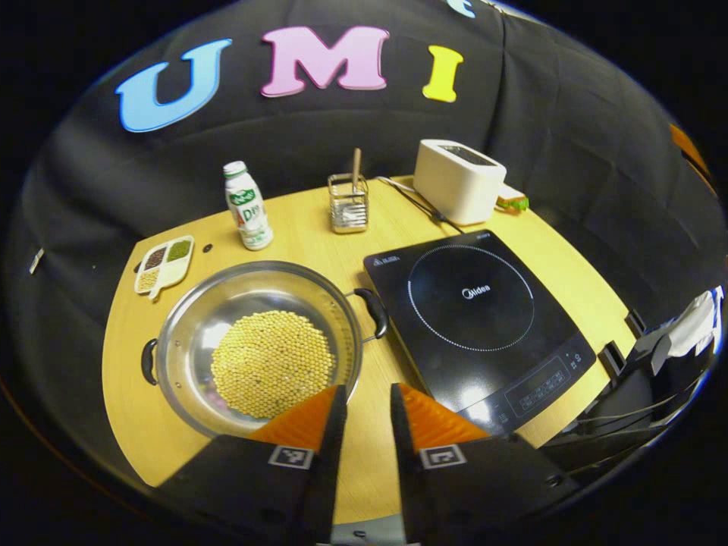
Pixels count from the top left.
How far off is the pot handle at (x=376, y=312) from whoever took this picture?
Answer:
28.4 cm
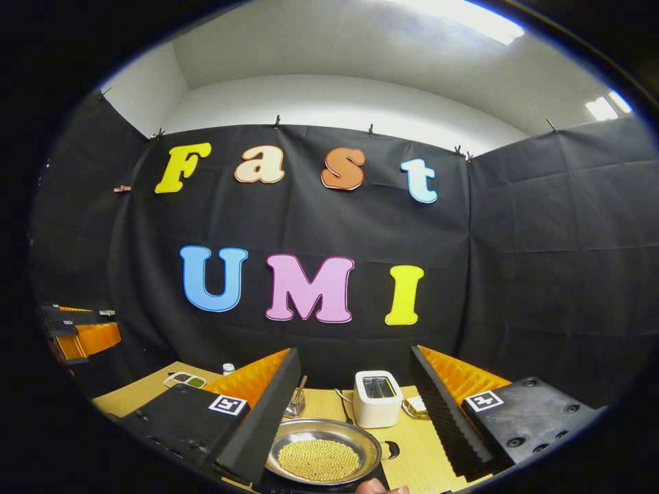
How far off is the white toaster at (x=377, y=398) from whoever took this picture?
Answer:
46.4 cm
